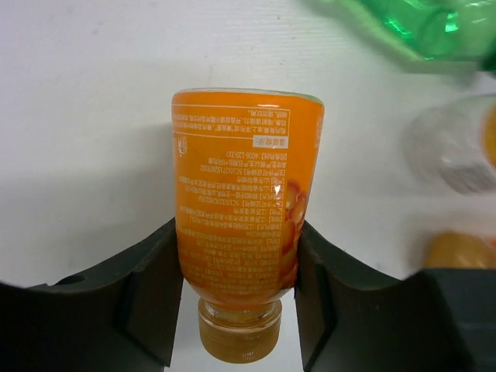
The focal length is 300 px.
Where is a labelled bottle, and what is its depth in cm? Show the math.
Pixel: (448, 143)
Edges: (449, 105), (449, 189)
Size in the image = 189 - 105 = 84 px
Actual size ≈ 5.8 cm
Distance from the camera = focal length * actual size / size in the image = 300 * 5.8 / 84 = 20.7 cm
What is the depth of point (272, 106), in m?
0.10
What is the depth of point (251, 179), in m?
0.11
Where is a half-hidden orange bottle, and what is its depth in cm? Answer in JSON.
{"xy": [246, 143], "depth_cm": 10.6}
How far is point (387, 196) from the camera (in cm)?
21.6
